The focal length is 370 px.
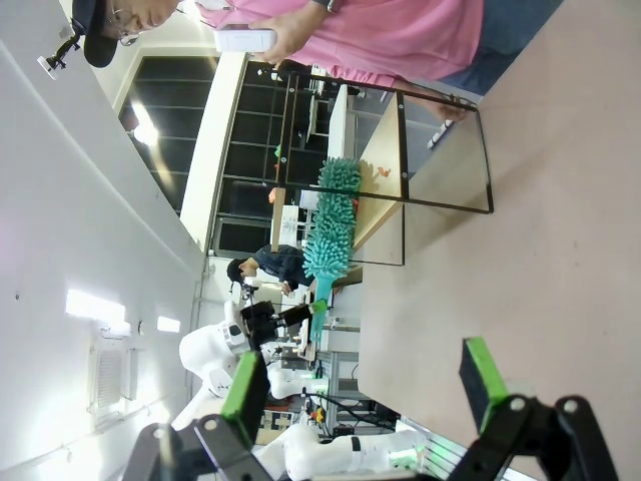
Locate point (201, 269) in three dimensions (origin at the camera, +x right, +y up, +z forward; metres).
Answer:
(-1.652, -0.257, 5.223)

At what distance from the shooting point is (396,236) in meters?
0.949

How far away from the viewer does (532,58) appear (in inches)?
15.85

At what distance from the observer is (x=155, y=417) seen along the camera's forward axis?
12.082 feet

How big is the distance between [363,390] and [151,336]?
329.9 centimetres

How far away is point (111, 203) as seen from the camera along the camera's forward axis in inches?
103.11

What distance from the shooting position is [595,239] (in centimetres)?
30.0

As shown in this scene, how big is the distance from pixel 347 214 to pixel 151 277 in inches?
136.31

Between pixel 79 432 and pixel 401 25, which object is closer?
pixel 401 25

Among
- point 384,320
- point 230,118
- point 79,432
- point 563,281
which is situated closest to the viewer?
point 563,281

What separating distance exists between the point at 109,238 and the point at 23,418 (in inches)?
63.51

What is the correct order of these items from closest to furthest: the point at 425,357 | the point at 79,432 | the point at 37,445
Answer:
the point at 425,357, the point at 37,445, the point at 79,432

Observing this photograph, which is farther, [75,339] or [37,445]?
[75,339]

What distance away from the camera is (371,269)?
1.159m

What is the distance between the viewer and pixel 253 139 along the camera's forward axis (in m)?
5.262

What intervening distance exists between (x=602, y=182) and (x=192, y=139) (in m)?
5.783

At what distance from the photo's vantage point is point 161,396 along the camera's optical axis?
400.5 centimetres

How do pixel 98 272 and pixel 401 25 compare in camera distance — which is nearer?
pixel 401 25

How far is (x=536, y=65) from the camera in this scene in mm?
395

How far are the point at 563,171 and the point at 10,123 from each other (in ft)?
6.959

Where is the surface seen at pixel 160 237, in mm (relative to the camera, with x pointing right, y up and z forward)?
(-1693, 151, 3808)

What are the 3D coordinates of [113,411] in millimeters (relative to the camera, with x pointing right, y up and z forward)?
(-1772, -1415, 2690)

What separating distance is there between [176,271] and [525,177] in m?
4.543
